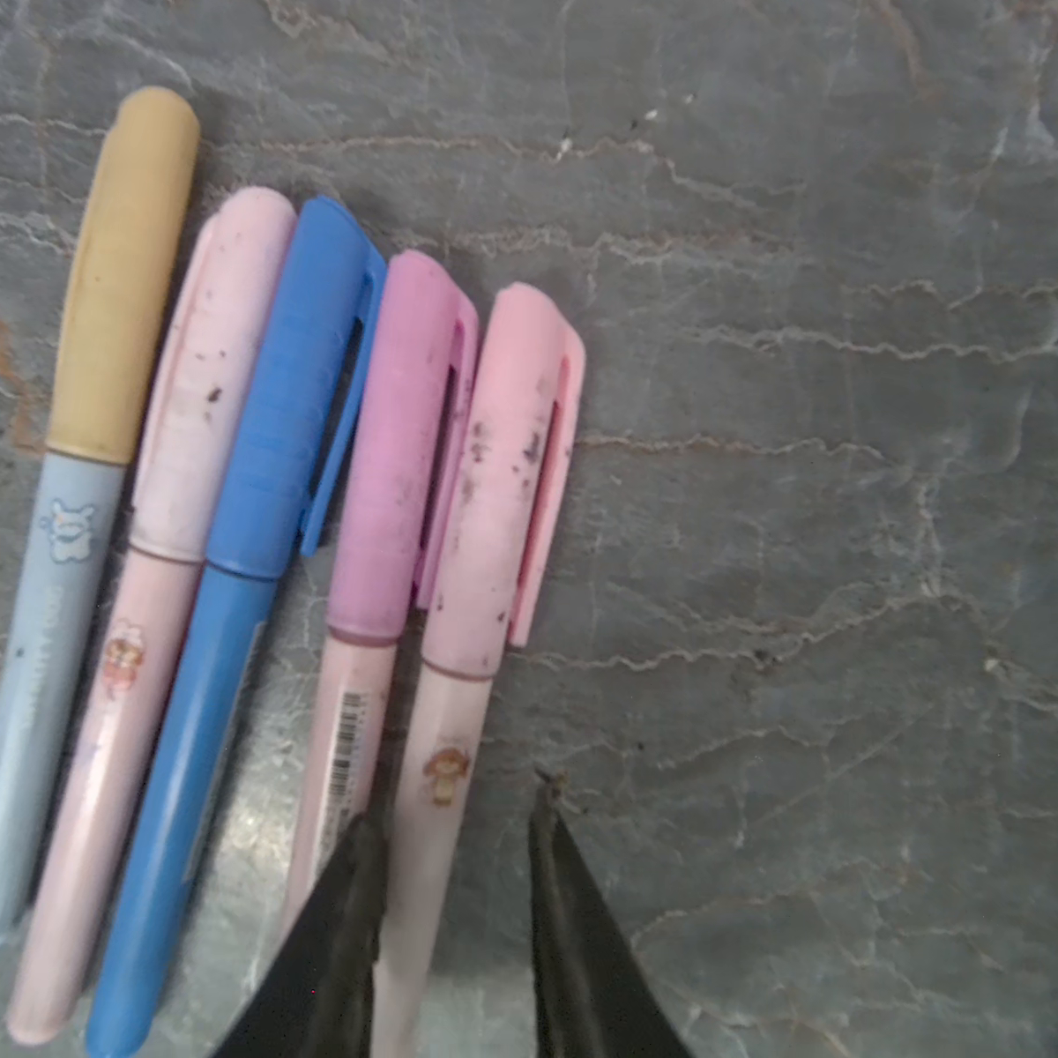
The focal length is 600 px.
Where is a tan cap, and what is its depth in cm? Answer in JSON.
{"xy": [144, 174], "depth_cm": 9.9}
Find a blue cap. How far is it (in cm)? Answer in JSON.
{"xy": [332, 270], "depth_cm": 9.7}
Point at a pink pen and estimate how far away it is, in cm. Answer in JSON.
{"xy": [514, 460], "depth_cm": 9.4}
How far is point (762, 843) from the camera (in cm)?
10.2
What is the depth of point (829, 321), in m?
0.103
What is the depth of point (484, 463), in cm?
9.4
